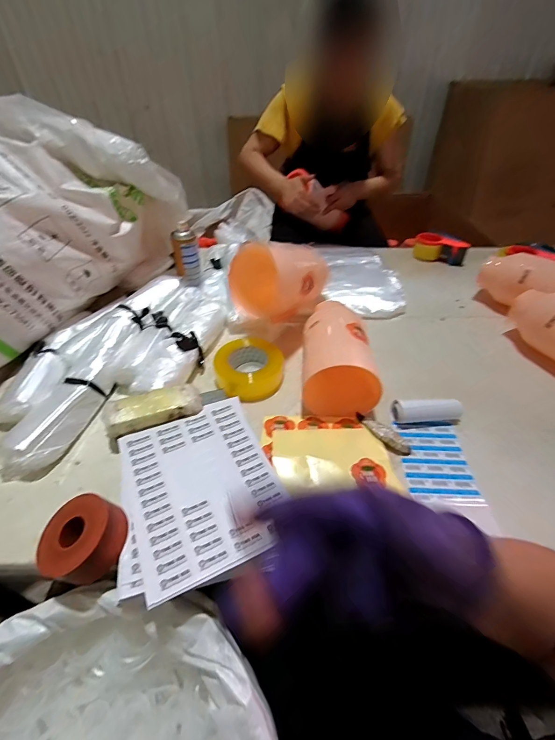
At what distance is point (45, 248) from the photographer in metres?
0.69

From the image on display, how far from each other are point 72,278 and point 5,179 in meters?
0.20

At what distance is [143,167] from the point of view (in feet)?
2.54

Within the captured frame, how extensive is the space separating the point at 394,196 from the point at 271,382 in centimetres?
145.6

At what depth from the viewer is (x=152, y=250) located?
0.95 m

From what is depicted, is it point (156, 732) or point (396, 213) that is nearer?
point (156, 732)

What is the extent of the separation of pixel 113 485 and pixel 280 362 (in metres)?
0.37

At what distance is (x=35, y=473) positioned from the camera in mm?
559

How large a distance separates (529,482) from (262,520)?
47.4cm

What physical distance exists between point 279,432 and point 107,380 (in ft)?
1.15

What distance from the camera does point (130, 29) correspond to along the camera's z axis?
2021mm

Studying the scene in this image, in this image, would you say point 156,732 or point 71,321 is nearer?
point 156,732

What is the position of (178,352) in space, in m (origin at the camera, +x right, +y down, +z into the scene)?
(-0.199, -0.036, 0.710)

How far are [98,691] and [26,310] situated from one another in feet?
2.13

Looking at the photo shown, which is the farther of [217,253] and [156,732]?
[217,253]

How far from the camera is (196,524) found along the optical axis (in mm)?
479

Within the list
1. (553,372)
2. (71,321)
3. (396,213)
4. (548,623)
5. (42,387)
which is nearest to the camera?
(548,623)

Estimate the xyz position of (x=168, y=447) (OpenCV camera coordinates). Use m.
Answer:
(-0.175, 0.124, 0.567)

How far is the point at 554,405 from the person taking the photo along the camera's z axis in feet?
2.26

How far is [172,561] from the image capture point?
44.7 centimetres

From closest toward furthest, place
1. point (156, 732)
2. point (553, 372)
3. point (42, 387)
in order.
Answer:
point (156, 732) → point (42, 387) → point (553, 372)

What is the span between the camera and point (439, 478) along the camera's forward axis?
0.56 meters

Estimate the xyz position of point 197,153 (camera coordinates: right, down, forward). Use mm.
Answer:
(-564, -1534, 2497)
